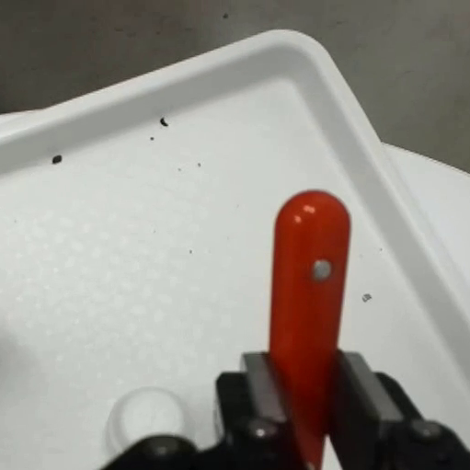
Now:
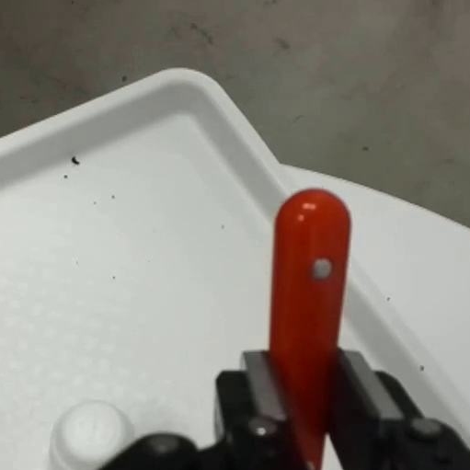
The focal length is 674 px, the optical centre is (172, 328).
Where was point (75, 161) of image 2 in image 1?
[164, 122]
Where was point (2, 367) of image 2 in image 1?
[68, 332]
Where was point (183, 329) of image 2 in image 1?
[256, 313]
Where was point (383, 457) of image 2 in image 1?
on the gripper
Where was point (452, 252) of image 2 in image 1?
out of view
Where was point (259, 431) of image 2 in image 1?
on the gripper
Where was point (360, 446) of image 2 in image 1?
on the gripper
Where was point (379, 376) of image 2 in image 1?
on the gripper
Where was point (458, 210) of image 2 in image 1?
out of view
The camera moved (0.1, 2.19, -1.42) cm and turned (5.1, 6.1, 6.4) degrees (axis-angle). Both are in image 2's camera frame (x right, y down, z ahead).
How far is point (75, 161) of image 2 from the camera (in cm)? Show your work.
Match in image 1: (164, 122)
Lens distortion: small
Corrected for the turn = (164, 122) rotated by (-5.1, -6.1, -6.4) degrees = (74, 191)
Parallax in y = 191 - 161 = 30 px
Pixels from centre = 191 - 328 = -137 px
Depth = (focal length * move down - pixels from centre * move ahead) / parallax = (674 * 2.19 - (-137) * (-1.42)) / 30 = (1476.06 - 194.54) / 30 = 1281.52 / 30 = 42.7 cm
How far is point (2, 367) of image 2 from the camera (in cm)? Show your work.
Match in image 1: (68, 332)
Lens distortion: small
Corrected for the turn = (68, 332) rotated by (-5.1, -6.1, -6.4) degrees = (-3, 409)
Parallax in y = 409 - 367 = 42 px
Pixels from centre = 409 - 328 = 81 px
Depth = (focal length * move down - pixels from centre * move ahead) / parallax = (674 * 2.19 - 81 * (-1.42)) / 42 = (1476.06 - (-115.02)) / 42 = 1591.08 / 42 = 37.9 cm
